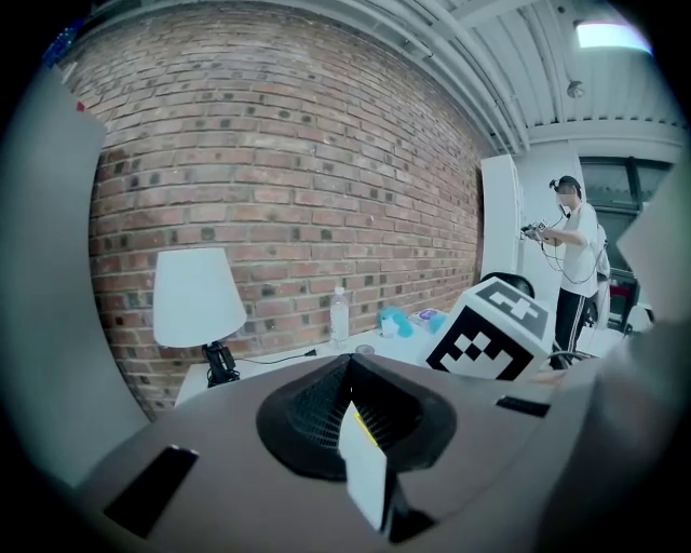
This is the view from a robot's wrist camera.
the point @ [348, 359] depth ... 9.9 cm
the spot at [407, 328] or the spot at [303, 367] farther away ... the spot at [407, 328]
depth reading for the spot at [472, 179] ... 102.4 cm
